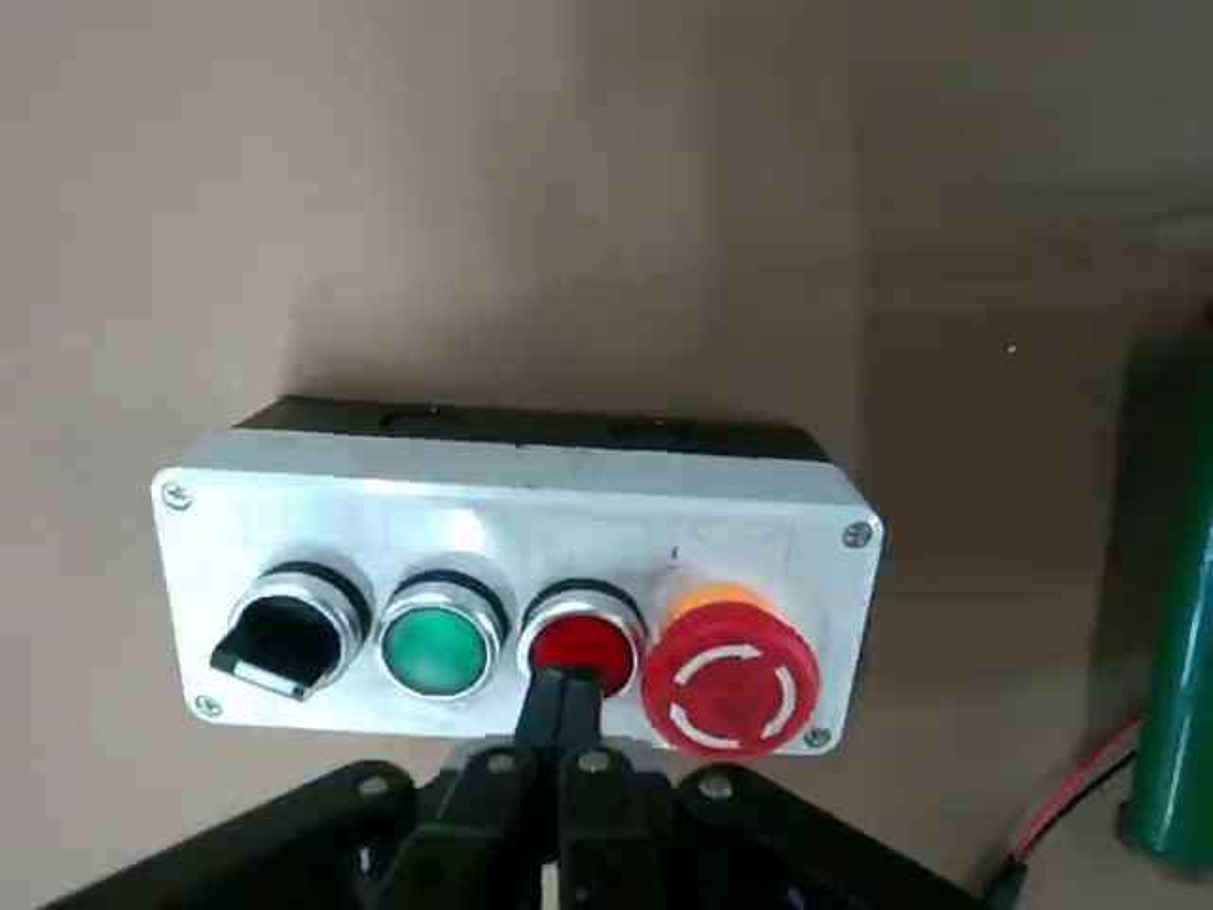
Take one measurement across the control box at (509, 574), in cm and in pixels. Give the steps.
True size ≈ 16.7 cm
Edge pixels: (161, 551), (868, 599)
Apparent size = √((868 - 161)² + (599 - 551)²) = 709 px
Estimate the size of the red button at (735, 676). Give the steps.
True size ≈ 3.7 cm
Edge pixels: (670, 742), (787, 626)
Apparent size = √((787 - 670)² + (742 - 626)²) = 165 px
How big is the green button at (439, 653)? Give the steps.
True size ≈ 2.3 cm
Edge pixels: (383, 653), (486, 653)
Apparent size = 486 - 383 = 103 px
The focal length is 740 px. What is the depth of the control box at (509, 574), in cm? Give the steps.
Depth = focal length × true size / apparent size = 740 × 16.7 / 709 = 17.4 cm
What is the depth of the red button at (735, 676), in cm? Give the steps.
Depth = focal length × true size / apparent size = 740 × 3.7 / 165 = 16.6 cm
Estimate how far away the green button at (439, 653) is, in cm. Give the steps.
Depth = focal length × true size / apparent size = 740 × 2.3 / 103 = 16.5 cm
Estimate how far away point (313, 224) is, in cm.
21.0
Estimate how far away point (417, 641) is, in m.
0.166
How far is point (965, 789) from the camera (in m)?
0.279
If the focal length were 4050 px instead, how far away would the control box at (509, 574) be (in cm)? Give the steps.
Depth = focal length × true size / apparent size = 4050 × 16.7 / 709 = 95.4 cm
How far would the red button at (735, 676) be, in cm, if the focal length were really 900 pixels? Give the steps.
Depth = focal length × true size / apparent size = 900 × 3.7 / 165 = 20.2 cm
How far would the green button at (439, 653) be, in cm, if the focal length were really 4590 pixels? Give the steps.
Depth = focal length × true size / apparent size = 4590 × 2.3 / 103 = 102.5 cm
